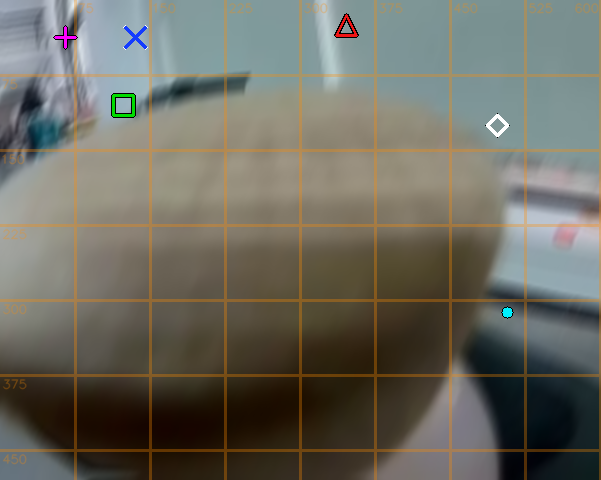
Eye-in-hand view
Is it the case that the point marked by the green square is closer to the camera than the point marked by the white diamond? No.
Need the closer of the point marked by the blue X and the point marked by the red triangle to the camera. point marked by the red triangle
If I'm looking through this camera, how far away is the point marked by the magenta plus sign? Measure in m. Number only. 4.94
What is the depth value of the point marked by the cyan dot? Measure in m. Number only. 1.22
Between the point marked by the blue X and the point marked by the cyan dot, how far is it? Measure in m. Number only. 3.59
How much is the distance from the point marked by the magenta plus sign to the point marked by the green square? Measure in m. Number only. 4.78
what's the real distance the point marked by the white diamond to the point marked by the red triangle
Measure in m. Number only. 0.90
